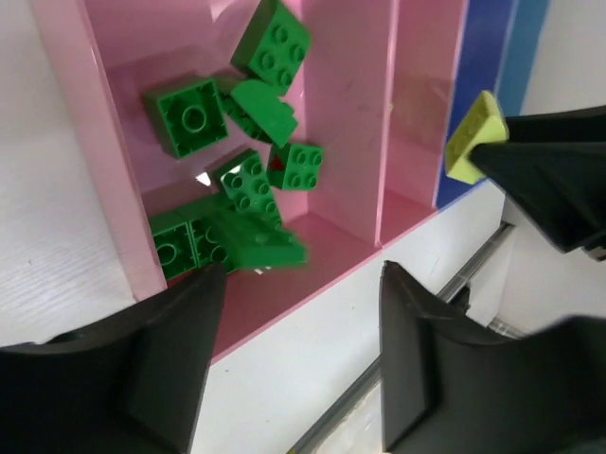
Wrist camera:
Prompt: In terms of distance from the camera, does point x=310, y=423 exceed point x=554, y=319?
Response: No.

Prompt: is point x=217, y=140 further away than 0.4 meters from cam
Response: No.

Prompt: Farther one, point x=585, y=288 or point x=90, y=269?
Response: Point x=585, y=288.

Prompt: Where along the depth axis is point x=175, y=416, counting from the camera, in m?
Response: 0.099 meters.

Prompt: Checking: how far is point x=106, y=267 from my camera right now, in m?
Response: 0.208 meters.

